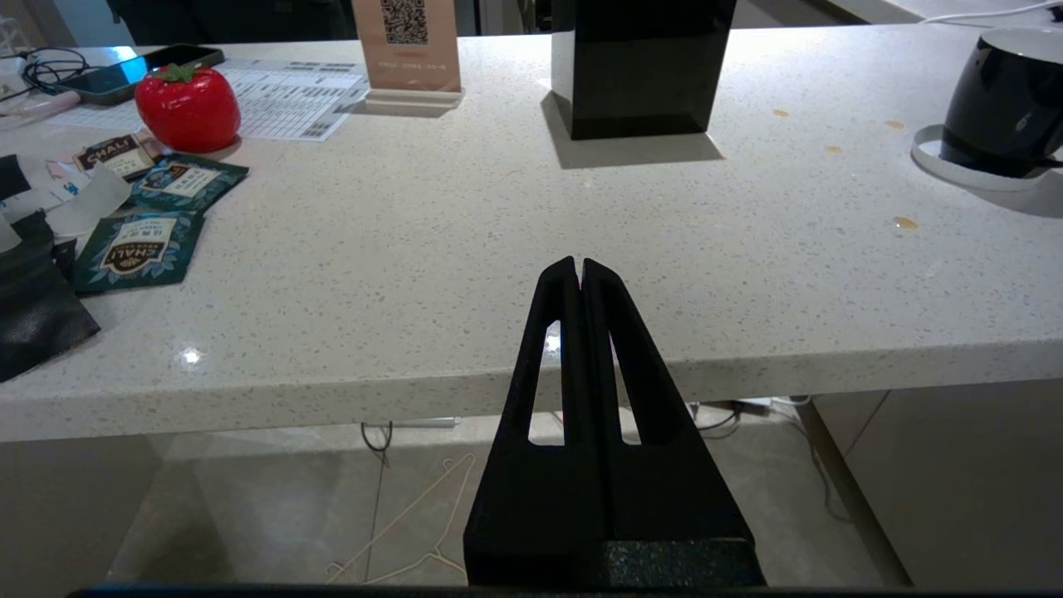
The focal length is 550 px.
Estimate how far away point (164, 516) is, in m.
1.138
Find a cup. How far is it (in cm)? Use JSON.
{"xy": [1001, 138], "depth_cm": 42.4}
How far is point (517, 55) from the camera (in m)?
0.688
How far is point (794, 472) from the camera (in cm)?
118.0
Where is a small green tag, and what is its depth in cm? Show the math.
Location: (142, 243)
Endpoints: (79, 257), (195, 244)
Span in pixels = √((195 - 79)² + (257 - 244)²) = 117 px
Actual span ≈ 7.7 cm
Distance = focal length · actual span / span in pixels = 550 · 7.7 / 117 = 36.2 cm
